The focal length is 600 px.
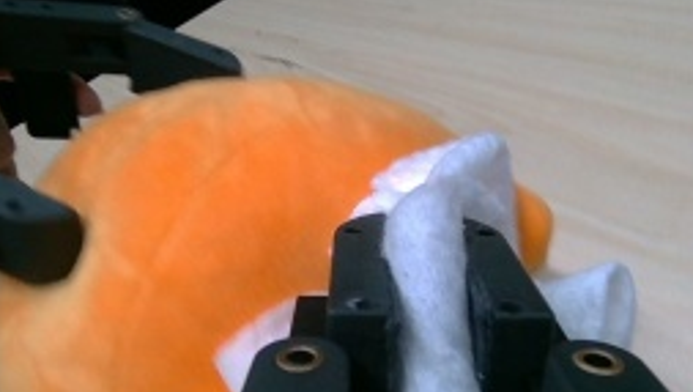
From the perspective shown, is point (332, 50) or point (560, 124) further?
point (332, 50)

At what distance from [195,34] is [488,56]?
28.4cm

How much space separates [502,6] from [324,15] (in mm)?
139

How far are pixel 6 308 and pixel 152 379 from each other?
54 millimetres

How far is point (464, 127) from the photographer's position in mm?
270

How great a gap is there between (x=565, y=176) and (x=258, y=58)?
0.255m

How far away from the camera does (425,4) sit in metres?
0.393

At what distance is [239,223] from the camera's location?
107 millimetres

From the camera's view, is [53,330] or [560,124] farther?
[560,124]

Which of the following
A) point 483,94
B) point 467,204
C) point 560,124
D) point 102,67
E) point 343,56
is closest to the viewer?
point 467,204

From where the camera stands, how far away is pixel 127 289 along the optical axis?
0.118 m

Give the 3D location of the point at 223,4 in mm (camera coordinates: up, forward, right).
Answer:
(172, 543, -111)

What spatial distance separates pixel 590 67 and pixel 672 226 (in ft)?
0.358

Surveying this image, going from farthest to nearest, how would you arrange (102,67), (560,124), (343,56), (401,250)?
(343,56) → (560,124) → (102,67) → (401,250)

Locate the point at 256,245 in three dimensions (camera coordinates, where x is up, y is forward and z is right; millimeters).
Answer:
(-9, 107, -16)

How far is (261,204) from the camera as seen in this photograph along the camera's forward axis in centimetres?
10.9

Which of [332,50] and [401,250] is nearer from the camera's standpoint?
[401,250]

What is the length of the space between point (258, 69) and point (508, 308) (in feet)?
1.148

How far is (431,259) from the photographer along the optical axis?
88 mm

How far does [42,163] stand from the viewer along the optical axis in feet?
1.302

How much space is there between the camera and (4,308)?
5.23 inches

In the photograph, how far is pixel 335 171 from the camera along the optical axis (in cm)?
11.9

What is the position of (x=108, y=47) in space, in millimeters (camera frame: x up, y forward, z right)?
(46, 188, -75)
